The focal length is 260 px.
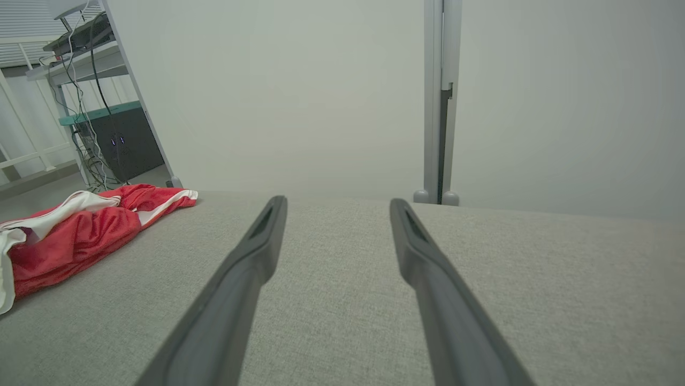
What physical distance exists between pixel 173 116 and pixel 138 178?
1.25 meters

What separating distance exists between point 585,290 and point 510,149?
0.42 meters

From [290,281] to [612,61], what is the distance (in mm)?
643

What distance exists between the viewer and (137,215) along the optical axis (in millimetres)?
410

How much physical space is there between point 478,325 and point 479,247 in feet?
0.85

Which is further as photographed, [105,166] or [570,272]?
[105,166]

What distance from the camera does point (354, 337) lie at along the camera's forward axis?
205 millimetres

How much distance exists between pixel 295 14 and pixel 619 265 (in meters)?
0.72

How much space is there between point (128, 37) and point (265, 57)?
0.54 metres

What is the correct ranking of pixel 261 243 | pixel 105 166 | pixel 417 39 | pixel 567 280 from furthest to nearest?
pixel 105 166
pixel 417 39
pixel 567 280
pixel 261 243

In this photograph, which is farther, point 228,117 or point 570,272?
point 228,117

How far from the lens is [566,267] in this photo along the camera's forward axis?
9.59 inches

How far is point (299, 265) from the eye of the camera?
28.8 centimetres

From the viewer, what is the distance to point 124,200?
1.389ft

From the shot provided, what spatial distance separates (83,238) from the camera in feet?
1.08

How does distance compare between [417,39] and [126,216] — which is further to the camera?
[417,39]

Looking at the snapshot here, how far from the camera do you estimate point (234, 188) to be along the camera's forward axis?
37.65 inches

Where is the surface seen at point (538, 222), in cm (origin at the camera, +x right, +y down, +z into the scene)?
(25.0, 4.1, 32.2)

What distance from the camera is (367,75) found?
1.995 feet

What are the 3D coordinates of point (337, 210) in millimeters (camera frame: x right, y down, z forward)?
(-5, 32, 406)

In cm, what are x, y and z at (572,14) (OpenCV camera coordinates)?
(40.2, -30.3, 42.6)

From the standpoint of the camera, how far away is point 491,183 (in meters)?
0.61

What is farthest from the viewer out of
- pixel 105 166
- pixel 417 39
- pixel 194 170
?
pixel 105 166
